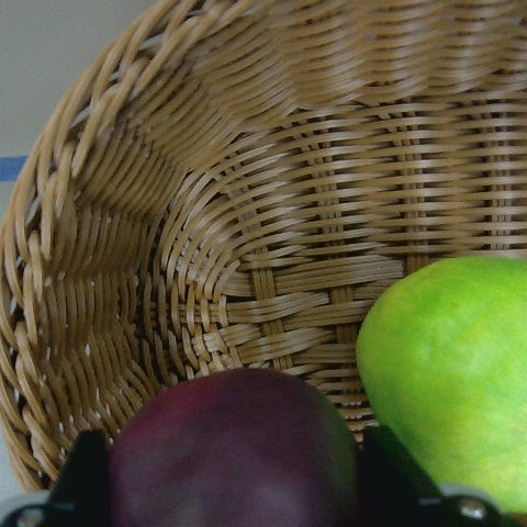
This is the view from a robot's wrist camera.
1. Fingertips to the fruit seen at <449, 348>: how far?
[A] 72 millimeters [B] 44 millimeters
[A] 72 millimeters
